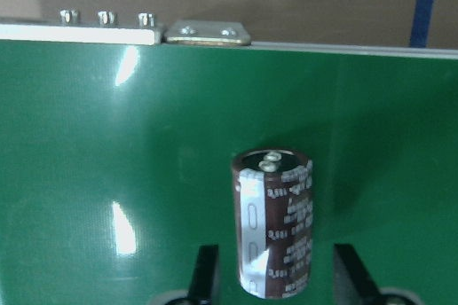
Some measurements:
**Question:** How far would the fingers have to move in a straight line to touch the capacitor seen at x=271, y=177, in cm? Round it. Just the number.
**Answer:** 4

